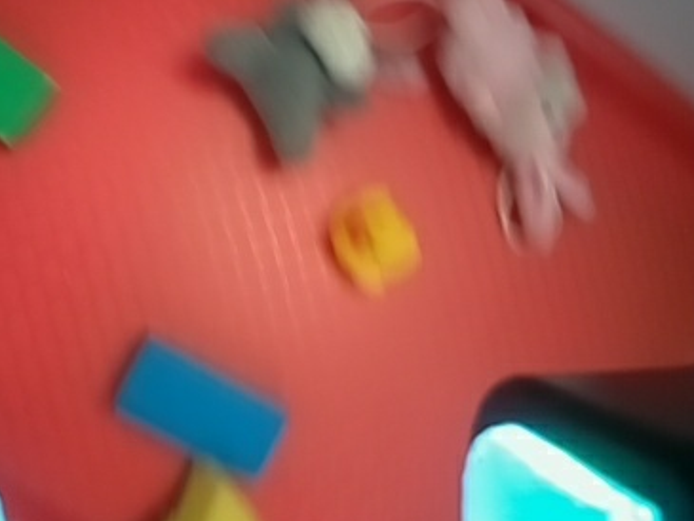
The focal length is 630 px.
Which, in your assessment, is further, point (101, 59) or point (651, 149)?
point (651, 149)

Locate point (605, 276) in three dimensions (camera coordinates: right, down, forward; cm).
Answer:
(12.1, 0.8, 31.3)

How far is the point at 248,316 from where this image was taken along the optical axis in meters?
0.256

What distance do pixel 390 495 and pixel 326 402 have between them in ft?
0.166

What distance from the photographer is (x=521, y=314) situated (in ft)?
0.979

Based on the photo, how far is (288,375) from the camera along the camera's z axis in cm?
26.2

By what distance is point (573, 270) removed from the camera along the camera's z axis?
307 mm

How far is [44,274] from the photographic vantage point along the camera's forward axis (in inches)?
8.98

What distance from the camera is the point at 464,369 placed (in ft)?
0.950

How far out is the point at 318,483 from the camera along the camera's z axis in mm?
267

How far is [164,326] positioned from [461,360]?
5.14 inches

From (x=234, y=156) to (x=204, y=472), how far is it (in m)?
0.125

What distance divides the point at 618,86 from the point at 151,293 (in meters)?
0.239

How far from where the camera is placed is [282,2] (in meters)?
0.259

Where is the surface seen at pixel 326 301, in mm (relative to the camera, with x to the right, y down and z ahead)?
(-8, 17, 267)

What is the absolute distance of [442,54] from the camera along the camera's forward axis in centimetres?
28.2

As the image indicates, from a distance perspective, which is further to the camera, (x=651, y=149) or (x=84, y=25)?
(x=651, y=149)

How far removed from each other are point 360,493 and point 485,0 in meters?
0.219

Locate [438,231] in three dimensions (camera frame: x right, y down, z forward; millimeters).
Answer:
(40, -13, 284)

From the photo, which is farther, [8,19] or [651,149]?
[651,149]

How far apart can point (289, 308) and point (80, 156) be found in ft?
0.343
